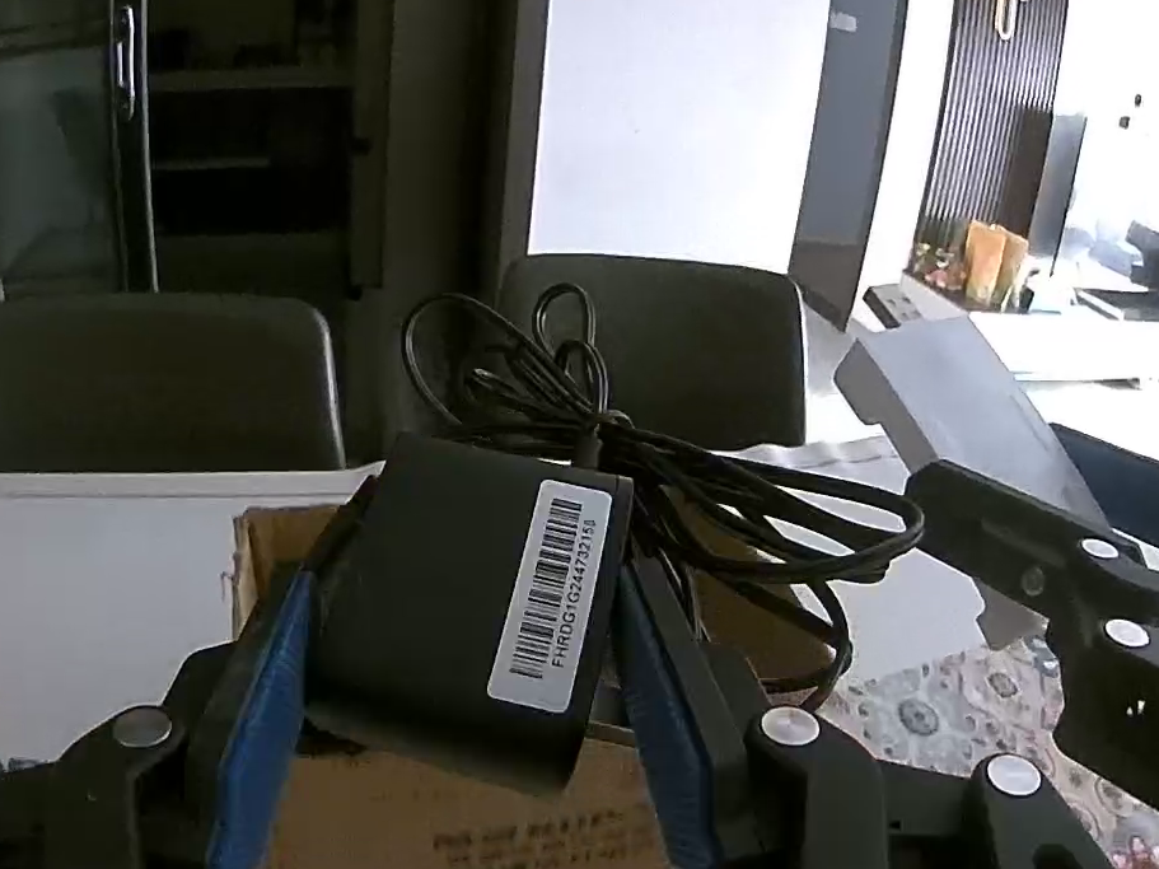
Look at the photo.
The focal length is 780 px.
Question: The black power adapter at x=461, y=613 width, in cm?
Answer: approximately 4.5cm

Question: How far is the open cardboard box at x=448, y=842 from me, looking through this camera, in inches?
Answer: approximately 10.4in

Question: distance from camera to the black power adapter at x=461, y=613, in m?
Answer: approximately 0.109m

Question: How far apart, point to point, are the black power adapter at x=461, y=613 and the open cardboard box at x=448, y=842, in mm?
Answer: approximately 211mm

